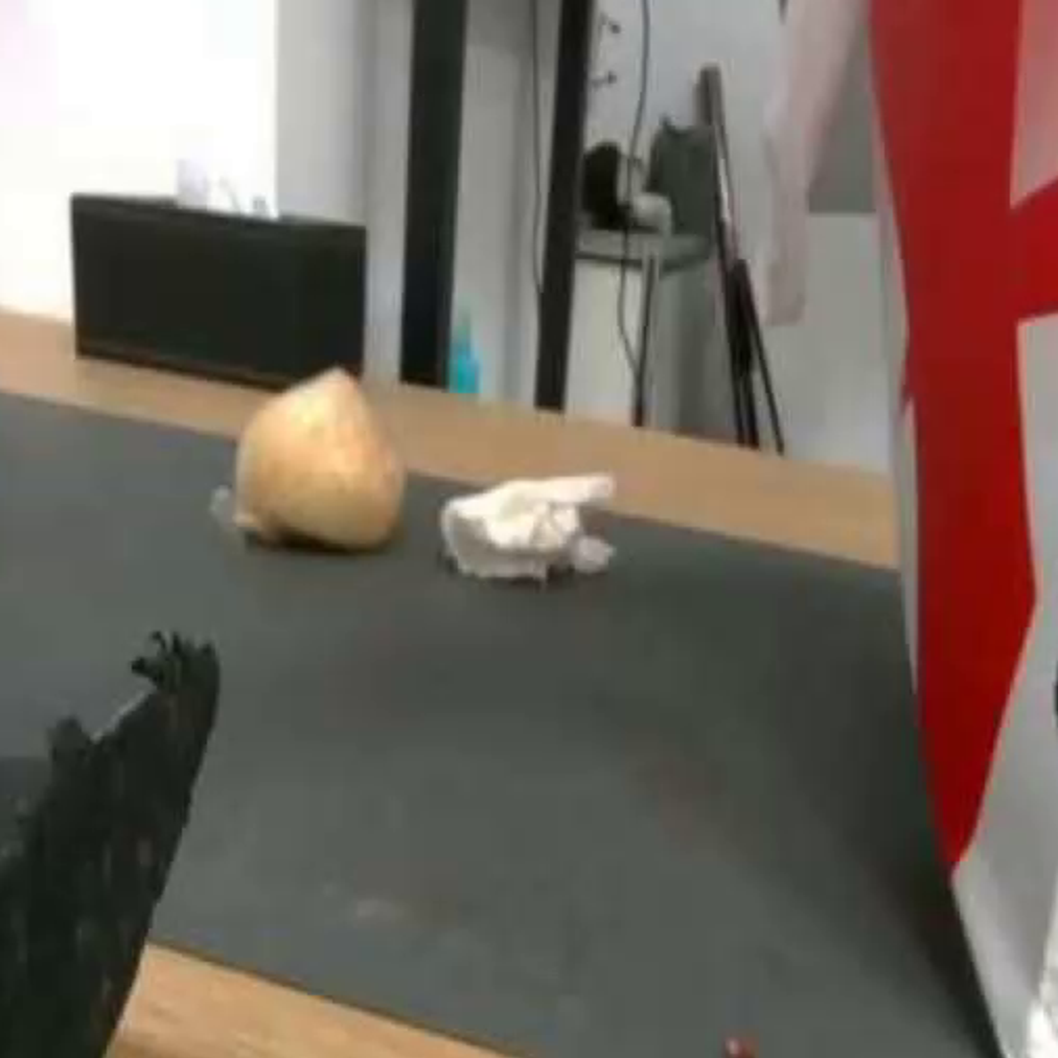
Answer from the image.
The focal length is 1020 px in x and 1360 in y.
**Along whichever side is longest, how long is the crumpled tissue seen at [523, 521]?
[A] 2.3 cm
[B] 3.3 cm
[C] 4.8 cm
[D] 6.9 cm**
D

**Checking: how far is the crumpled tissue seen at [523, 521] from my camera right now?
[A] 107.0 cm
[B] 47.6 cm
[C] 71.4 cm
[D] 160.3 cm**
B

